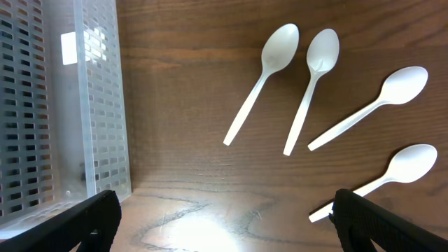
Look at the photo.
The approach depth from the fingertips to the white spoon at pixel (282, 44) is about 22.2 centimetres.
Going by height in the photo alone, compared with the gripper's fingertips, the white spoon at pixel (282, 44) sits higher.
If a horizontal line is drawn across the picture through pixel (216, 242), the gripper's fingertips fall above it.
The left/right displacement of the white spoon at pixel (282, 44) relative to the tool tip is 7.2 centimetres to the right.
